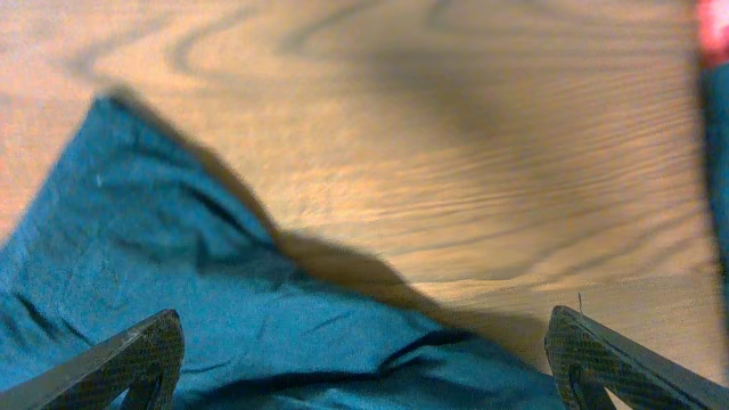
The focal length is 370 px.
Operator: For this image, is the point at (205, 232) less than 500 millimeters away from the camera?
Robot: yes
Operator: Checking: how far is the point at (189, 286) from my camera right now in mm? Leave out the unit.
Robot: 269
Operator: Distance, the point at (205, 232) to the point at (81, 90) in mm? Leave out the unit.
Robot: 188
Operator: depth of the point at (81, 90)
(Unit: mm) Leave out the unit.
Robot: 333
